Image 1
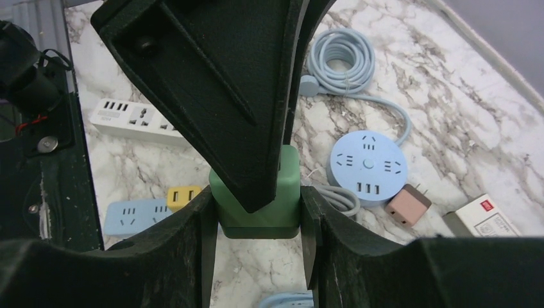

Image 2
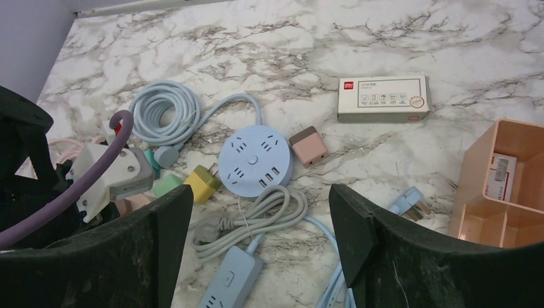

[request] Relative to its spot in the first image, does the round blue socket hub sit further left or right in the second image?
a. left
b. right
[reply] a
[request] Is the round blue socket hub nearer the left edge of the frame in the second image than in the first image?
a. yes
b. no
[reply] a
